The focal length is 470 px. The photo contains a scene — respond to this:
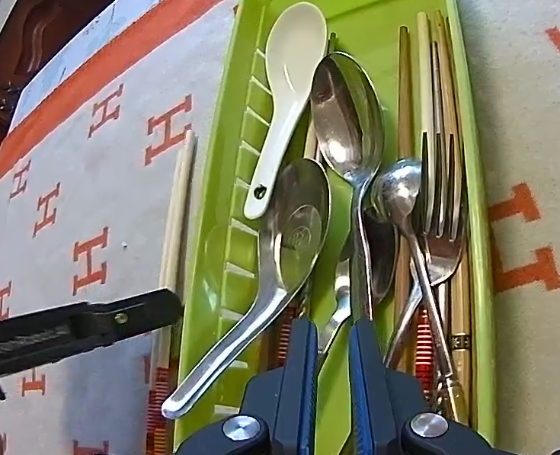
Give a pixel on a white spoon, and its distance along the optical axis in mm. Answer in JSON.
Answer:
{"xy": [293, 65], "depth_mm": 241}

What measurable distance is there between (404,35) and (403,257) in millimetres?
120

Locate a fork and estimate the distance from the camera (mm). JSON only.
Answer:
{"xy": [442, 203], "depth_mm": 174}

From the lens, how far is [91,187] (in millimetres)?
370

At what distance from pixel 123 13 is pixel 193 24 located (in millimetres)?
193

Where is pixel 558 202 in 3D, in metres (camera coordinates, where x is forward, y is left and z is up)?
(0.158, -0.106, 0.010)

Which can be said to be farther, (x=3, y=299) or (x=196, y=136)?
(x=3, y=299)

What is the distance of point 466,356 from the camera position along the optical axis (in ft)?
0.504

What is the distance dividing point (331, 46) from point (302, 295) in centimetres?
13.6

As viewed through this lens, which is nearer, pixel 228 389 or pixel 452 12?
pixel 452 12

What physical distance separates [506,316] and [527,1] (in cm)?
15.7

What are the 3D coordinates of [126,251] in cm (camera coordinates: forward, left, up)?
(30.7, 10.4, -1.6)

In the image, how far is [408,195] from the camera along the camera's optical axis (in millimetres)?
182

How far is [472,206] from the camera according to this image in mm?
131

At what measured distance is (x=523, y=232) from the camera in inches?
6.41

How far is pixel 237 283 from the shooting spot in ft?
0.677

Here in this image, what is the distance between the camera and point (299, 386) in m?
0.095

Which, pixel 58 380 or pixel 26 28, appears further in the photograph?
pixel 26 28

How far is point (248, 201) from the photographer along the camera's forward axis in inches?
8.64

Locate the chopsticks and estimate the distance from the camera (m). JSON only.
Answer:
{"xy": [179, 210], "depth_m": 0.280}
